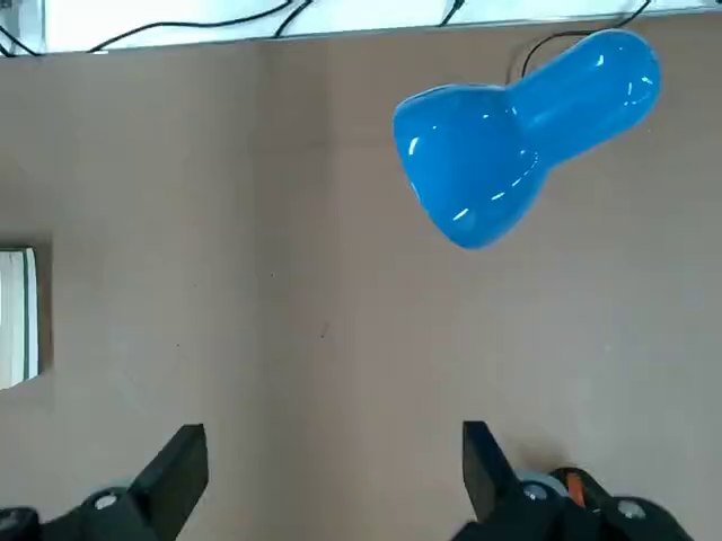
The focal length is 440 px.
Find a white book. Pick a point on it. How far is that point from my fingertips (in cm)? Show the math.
Where the fingertips would meet: pixel (338, 425), depth ≈ 15.6 cm
White book: pixel (18, 276), depth ≈ 54.4 cm
Ahead = object depth − fingertip depth = 54.4 − 15.6 = 38.8 cm
Right of the fingertips ≈ -42.3 cm
Down from the fingertips ≈ -4.9 cm
Total distance = √(ahead² + right² + down²) = √(38.8² + (-42.3)² + (-4.9)²) = 57.6 cm
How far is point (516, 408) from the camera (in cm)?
55.8
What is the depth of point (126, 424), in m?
0.570
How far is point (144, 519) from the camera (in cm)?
9.4
